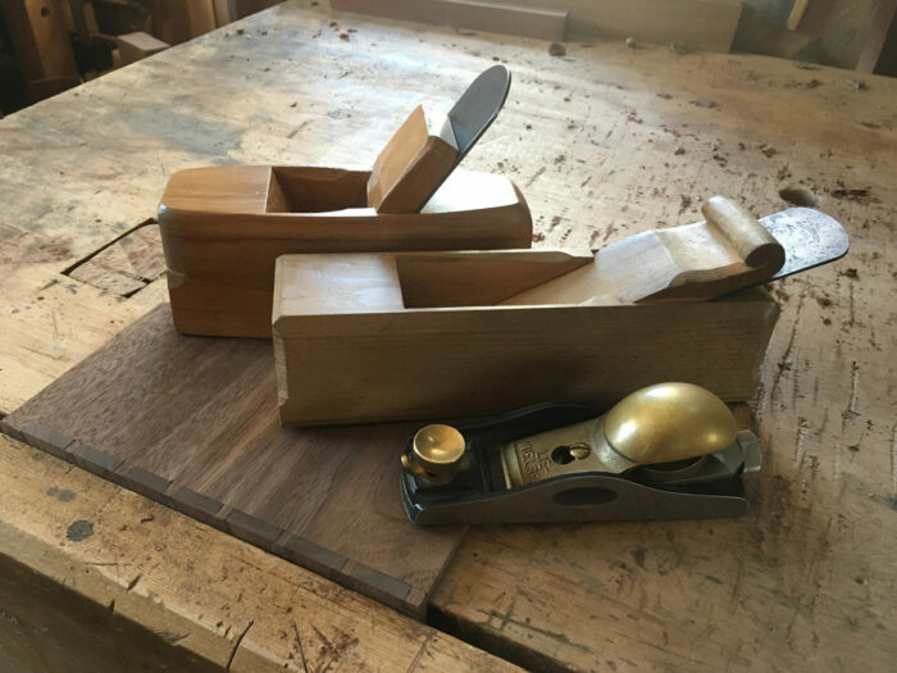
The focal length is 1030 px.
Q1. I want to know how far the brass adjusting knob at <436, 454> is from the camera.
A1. About 0.45 m

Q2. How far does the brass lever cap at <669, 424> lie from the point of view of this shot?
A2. About 0.44 m

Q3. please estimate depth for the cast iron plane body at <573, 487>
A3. About 0.45 m

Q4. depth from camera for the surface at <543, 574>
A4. About 0.45 m

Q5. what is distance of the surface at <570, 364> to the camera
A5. About 0.50 m

